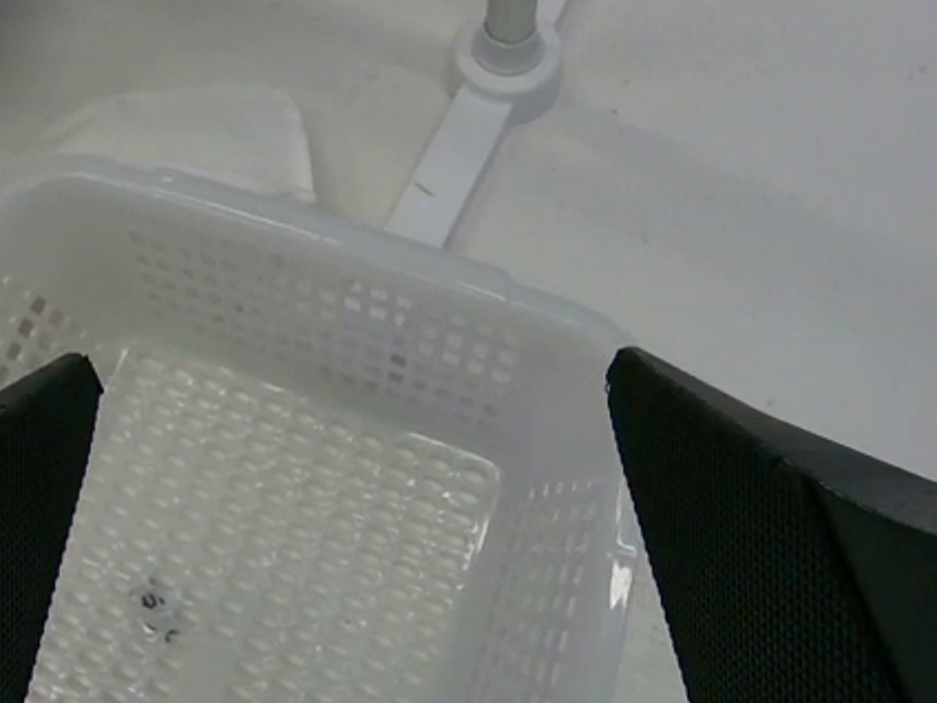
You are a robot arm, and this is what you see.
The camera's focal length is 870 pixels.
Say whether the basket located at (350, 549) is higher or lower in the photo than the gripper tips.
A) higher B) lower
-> B
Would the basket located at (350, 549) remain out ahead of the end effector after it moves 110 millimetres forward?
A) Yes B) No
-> B
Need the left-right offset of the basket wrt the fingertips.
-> Left by 3 millimetres.
